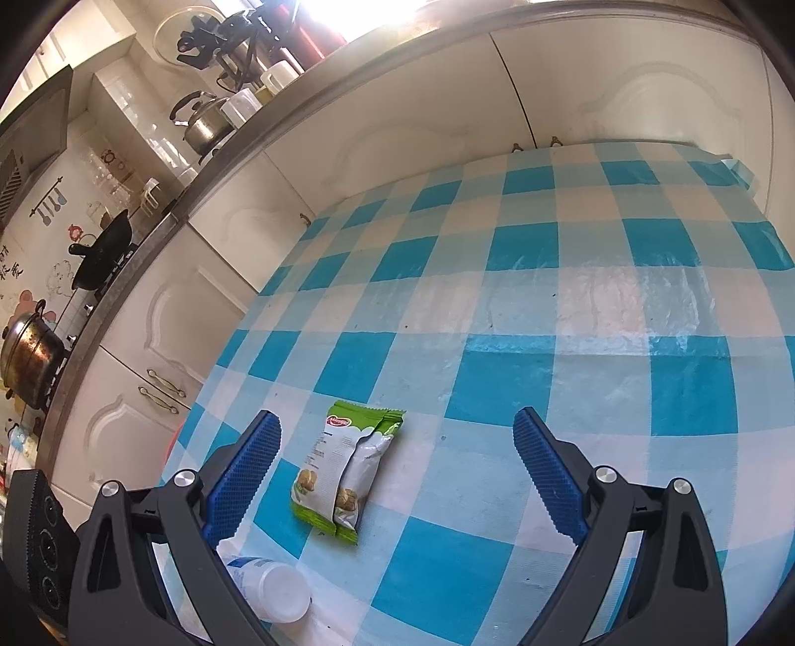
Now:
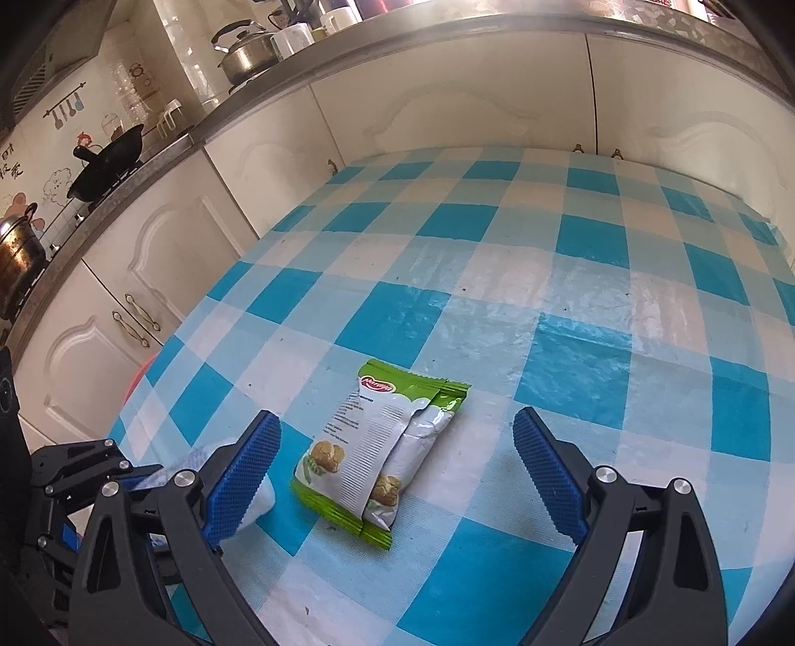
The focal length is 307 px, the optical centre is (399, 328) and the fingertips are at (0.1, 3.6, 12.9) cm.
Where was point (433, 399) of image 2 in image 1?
[377, 426]
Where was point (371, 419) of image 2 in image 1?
[332, 448]
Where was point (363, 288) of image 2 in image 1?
[331, 340]
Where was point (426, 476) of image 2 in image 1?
[379, 487]
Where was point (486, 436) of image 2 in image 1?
[424, 451]
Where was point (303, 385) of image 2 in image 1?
[293, 430]
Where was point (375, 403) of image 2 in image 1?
[334, 436]
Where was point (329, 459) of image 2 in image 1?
[308, 482]
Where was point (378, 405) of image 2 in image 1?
[337, 437]
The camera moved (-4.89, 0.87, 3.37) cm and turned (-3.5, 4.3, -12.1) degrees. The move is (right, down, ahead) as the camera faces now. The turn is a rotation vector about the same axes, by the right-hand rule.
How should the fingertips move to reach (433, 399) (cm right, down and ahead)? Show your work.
In image 1: (377, 426)
Lens distortion: small
Corrected for the turn = (377, 426) rotated by (3.5, -4.3, 12.1) degrees = (336, 398)
Disparity in x = 336 - 433 = -97 px
Pixels from centre = 336 - 399 = -63 px
Depth = (focal length * move right - pixels from centre * move ahead) / disparity = (307 * (-4.89) - (-63) * 3.37) / (-97) = (-1501.23 - (-212.31)) / (-97) = -1288.92 / (-97) = 13.3 cm
Right of the camera = (x - centre x) * depth / focal length = (433 - 399) * 13.3 / 307 = 1.5 cm
Down from the camera = (y - centre y) * depth / focal length = (399 - 328) * 13.3 / 307 = 3.1 cm
Offset = (right, down, depth) - fingertips = (1.5, 3.1, 13.3) - (0.1, 3.6, 12.9) = (1.4, -0.5, 0.4) cm
Would closing now pinch that exact spot? yes
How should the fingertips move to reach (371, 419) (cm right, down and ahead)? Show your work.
In image 1: (332, 448)
Lens distortion: too large to triangulate
Estimated depth ≈ 12.0 cm
Right of the camera = (x - centre x) * depth / focal length = (371 - 399) * 12.0 / 307 = -1.1 cm
Down from the camera = (y - centre y) * depth / focal length = (419 - 328) * 12.0 / 307 = 3.6 cm
Offset = (right, down, depth) - fingertips = (-1.1, 3.6, 12.0) - (0.1, 3.6, 12.9) = (-1.2, 0.0, -0.9) cm
Would closing now pinch that exact spot? yes
